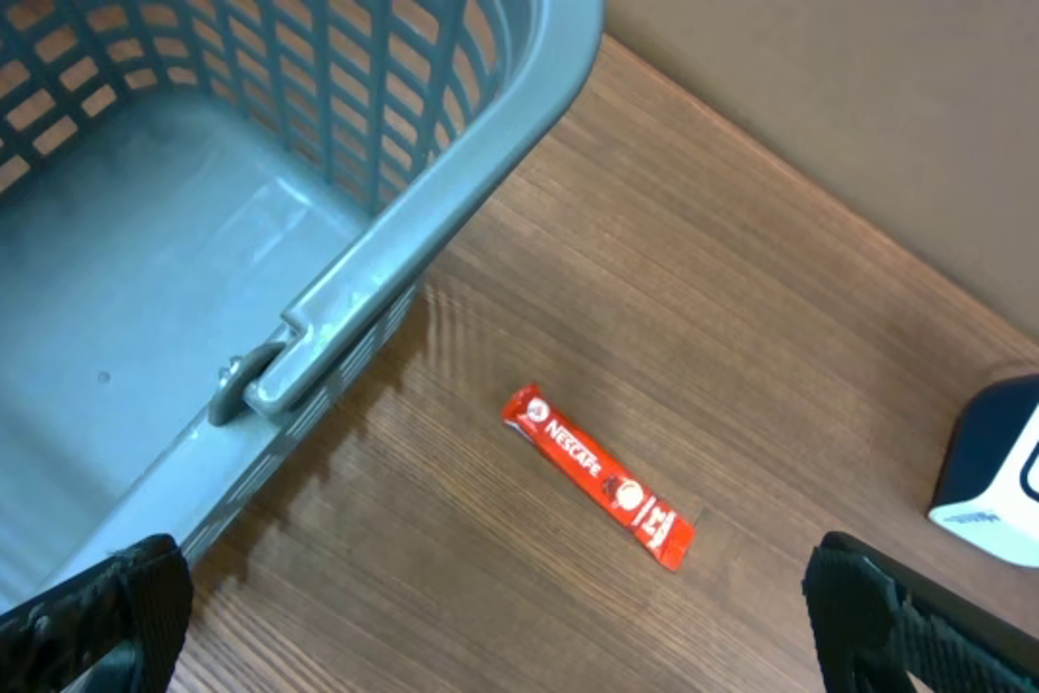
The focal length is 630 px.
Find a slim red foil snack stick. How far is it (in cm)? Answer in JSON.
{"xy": [566, 445], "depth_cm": 42.0}
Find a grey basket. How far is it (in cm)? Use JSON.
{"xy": [189, 172], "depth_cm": 40.4}
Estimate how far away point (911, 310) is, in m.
0.501
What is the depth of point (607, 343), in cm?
45.3
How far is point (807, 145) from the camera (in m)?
0.497
